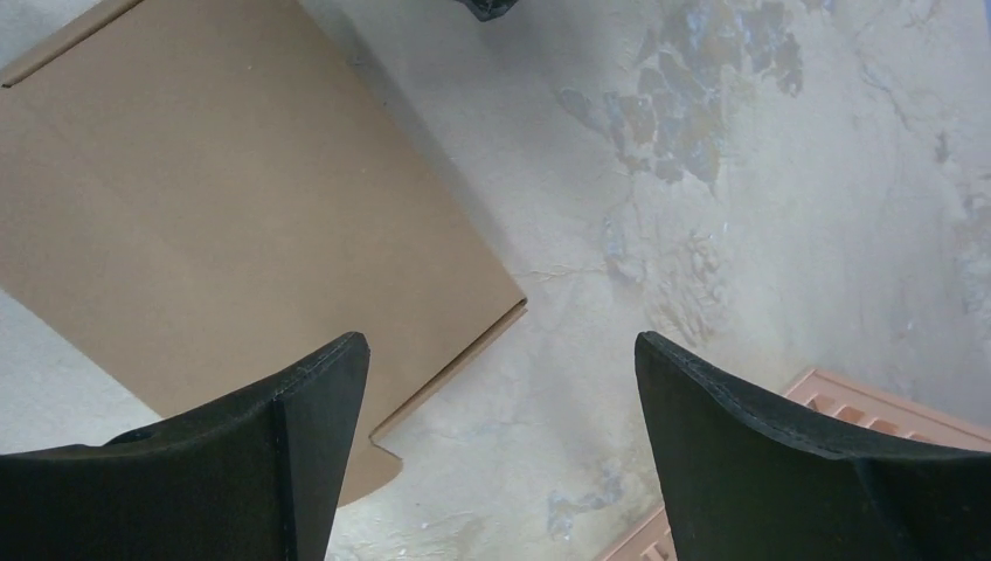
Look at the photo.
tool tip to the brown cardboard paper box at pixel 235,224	11.2 cm
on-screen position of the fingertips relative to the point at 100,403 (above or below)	above
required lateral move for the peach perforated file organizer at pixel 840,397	right
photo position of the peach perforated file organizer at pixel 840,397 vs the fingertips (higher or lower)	lower
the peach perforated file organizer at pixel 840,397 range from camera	33.5 cm
